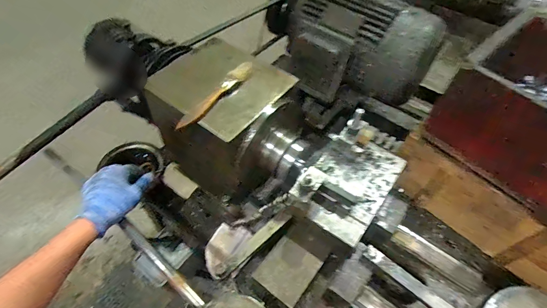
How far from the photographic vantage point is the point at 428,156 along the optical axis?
0.598 metres

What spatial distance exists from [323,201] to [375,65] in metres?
0.327

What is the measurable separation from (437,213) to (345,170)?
28.6 cm

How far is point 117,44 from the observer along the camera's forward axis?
1.908ft

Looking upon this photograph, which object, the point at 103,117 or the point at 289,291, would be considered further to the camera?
the point at 103,117

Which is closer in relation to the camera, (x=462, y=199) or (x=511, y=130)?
(x=511, y=130)

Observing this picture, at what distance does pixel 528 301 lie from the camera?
441mm

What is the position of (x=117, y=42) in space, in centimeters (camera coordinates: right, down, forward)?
(-28.7, -20.6, 58.0)

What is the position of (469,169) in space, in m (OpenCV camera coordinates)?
(0.346, 0.027, 0.556)

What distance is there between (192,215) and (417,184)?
0.469 meters

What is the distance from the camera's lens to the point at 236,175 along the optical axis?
469 millimetres

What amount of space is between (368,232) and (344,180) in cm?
10.3

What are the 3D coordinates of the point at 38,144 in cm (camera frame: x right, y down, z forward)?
(-37.8, -1.5, 50.7)

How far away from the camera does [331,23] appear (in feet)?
2.086

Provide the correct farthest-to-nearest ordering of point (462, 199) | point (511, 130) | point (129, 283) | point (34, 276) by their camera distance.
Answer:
point (129, 283), point (462, 199), point (511, 130), point (34, 276)

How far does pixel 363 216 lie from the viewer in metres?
0.443

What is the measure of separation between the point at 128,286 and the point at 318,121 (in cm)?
106.6

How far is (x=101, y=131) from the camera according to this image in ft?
2.049

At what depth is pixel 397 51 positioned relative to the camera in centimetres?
60.6

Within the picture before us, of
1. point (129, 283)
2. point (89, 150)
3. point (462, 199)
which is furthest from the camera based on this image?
point (129, 283)

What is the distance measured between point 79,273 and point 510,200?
4.809 feet

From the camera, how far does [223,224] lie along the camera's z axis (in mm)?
616

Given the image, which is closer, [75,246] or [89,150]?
[75,246]
